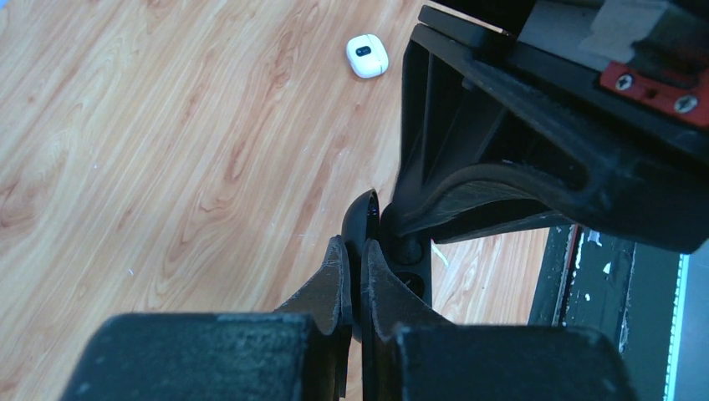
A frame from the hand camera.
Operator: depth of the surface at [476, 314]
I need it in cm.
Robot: 38.6cm.
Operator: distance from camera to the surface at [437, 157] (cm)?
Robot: 12.3cm.
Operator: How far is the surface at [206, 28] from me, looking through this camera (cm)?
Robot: 44.8cm.
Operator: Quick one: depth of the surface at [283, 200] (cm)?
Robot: 40.1cm.
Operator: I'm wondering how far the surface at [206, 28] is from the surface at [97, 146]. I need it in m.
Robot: 0.191m.
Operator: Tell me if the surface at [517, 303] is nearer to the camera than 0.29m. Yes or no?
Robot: No.
